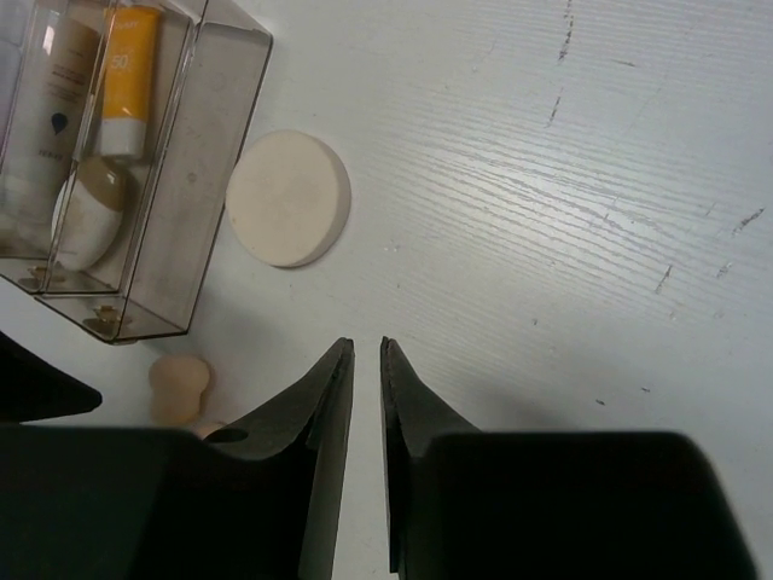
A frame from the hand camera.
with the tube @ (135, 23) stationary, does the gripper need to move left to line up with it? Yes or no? Yes
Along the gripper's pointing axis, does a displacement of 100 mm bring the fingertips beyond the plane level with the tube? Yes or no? No
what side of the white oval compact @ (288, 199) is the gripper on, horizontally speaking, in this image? Right
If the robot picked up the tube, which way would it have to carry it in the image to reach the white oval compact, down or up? Down
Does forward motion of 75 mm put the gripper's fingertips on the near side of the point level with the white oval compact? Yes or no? Yes
